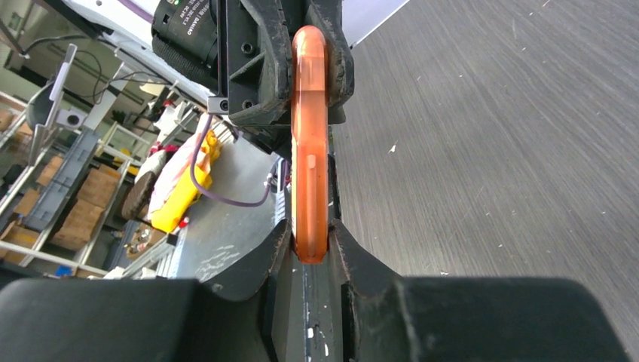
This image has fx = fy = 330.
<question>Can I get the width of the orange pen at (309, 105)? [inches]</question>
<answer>0.5 in.</answer>
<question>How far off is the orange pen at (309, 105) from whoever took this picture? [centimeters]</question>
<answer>11.2 cm.</answer>
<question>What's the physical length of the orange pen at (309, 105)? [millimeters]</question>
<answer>85 mm.</answer>
